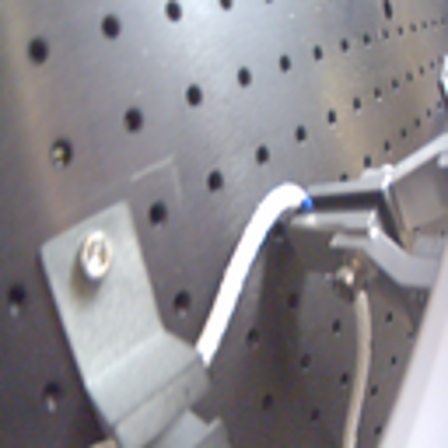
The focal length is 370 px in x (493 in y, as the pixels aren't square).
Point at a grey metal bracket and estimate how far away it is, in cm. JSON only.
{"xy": [141, 379], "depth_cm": 9.5}
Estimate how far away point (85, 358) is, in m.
0.102
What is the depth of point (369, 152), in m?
0.194
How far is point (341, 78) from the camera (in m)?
0.179
